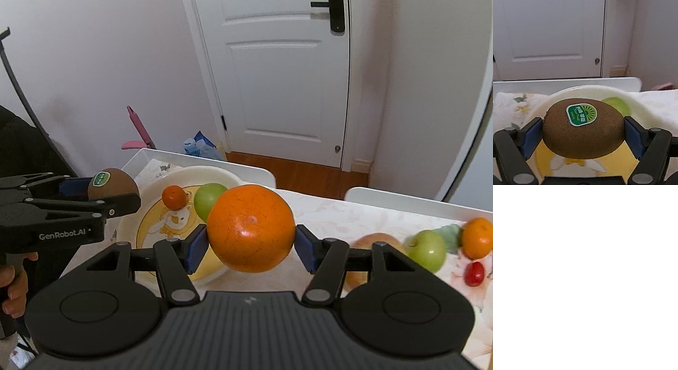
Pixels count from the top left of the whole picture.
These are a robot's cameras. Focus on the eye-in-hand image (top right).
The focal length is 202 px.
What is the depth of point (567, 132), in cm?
12.5
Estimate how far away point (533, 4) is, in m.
1.087
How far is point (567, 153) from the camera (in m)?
0.127
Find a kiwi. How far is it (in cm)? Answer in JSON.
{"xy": [583, 128], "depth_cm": 12.5}
